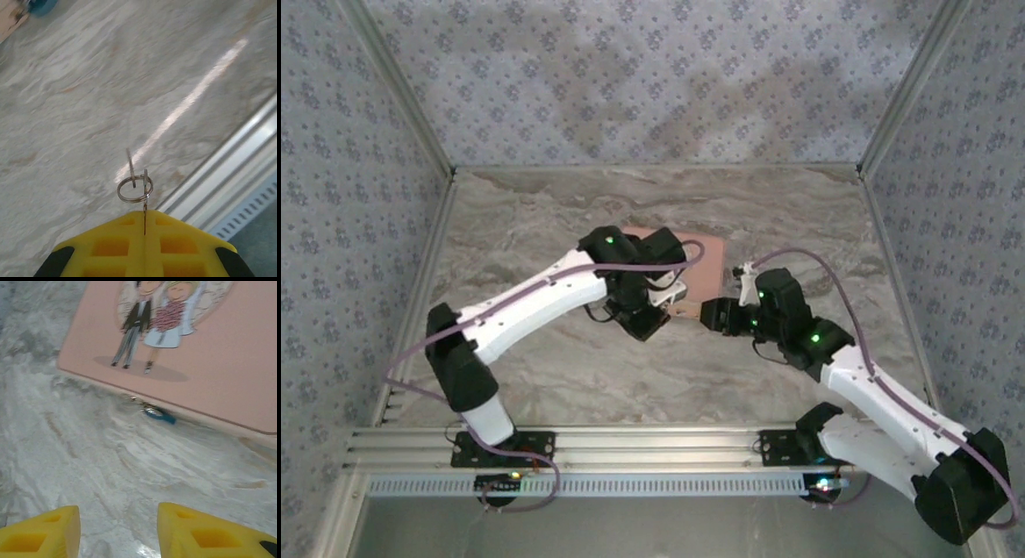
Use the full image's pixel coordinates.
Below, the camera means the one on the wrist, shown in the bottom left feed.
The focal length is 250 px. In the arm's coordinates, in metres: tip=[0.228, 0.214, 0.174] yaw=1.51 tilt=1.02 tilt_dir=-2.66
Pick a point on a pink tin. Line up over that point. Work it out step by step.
Pink tin: pixel (230, 344)
Going straight down, the gripper lands at: (241, 514)
Gap right in the picture ≈ 0.038 m (measured in the arm's xy plane; from this camera angle, the point appears left of the landing spot)
Gap up in the picture ≈ 0.100 m
Picture right, in the arm's axes = (cos(yaw), sin(yaw)) = (cos(1.51), sin(1.51)) = (0.061, 0.998)
Picture up, in the arm's axes = (-sin(yaw), cos(yaw)) = (-0.998, 0.061)
Move = gap right * picture right + gap up * picture up = 0.038 * (0.061, 0.998) + 0.100 * (-0.998, 0.061) = (-0.097, 0.044) m
New position = tip + move = (0.228, 0.214) + (-0.097, 0.044) = (0.131, 0.258) m
Distance to move = sqrt((-0.097)^2 + 0.044^2) = 0.107 m
Lined up to begin with (within 0.02 m)? 0.107 >= 0.02, so no
